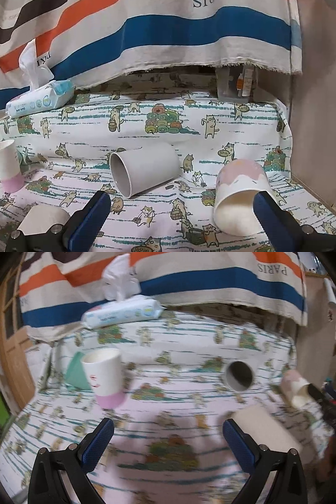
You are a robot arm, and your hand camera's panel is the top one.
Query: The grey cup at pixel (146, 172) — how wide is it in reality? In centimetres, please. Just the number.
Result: 7
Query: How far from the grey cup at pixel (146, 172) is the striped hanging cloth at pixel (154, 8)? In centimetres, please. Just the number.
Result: 30
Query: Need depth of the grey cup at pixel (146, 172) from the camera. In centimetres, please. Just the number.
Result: 27
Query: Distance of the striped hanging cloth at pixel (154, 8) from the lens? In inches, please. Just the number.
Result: 10
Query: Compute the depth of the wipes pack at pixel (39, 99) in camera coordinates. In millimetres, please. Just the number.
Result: 302
